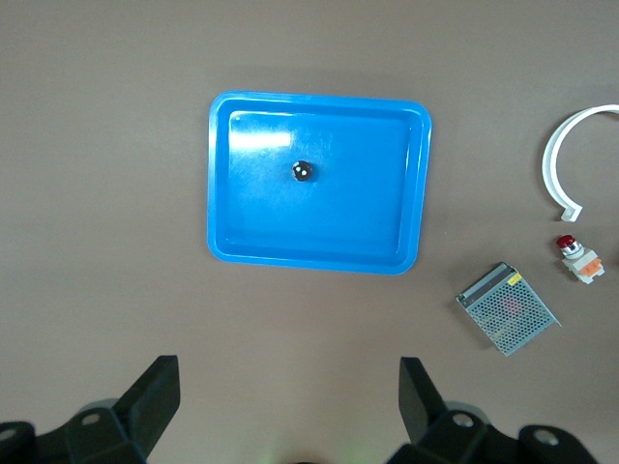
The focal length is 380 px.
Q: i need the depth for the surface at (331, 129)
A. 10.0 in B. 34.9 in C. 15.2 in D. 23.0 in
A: D
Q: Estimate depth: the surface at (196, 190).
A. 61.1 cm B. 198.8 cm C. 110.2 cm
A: A
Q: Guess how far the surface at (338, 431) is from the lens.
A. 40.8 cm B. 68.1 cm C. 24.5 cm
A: B
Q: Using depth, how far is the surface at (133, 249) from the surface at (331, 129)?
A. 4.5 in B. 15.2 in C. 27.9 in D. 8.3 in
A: B
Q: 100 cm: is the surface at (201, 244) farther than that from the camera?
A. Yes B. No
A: B
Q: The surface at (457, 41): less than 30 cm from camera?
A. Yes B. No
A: B
